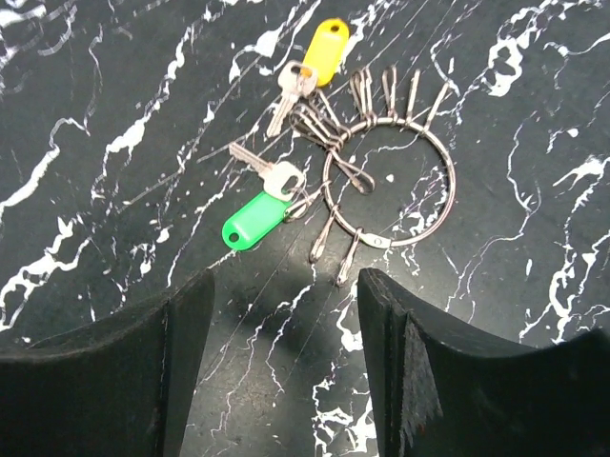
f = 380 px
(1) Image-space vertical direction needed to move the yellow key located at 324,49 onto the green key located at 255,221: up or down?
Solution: down
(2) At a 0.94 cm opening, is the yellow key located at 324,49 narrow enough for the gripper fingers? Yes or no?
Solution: No
